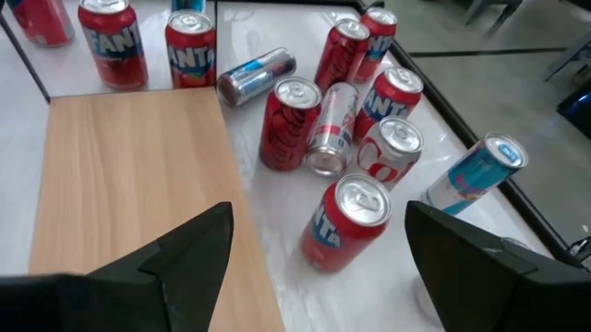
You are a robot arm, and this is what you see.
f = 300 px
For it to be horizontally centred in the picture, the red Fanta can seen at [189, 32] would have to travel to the right.
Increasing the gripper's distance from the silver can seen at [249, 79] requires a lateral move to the right.
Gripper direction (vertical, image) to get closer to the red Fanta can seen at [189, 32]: up.
